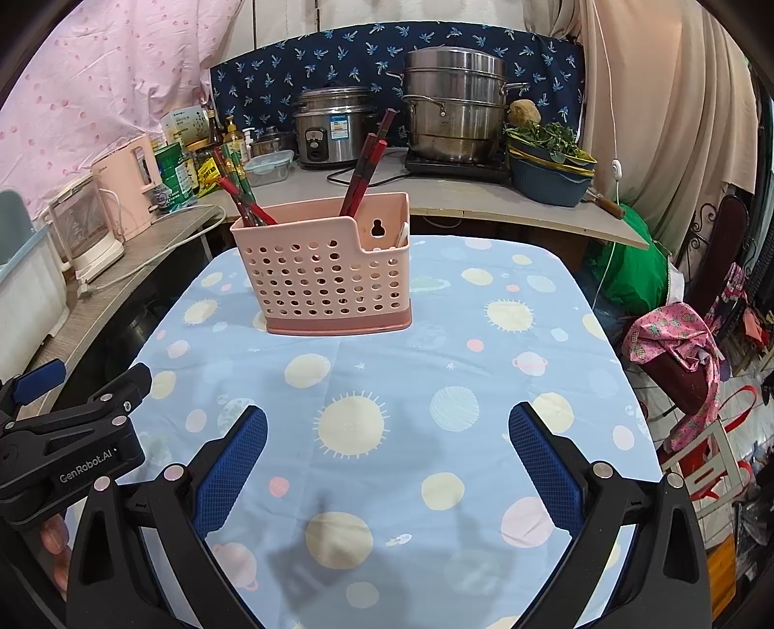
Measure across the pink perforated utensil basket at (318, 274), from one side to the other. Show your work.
Actual span ≈ 16.0 cm
Opposite edges: (318, 199), (329, 335)
Span in pixels = √((329 − 318)² + (335 − 199)²) = 136 px
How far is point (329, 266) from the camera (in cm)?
29.5
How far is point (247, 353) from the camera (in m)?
0.339
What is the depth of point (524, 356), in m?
0.314
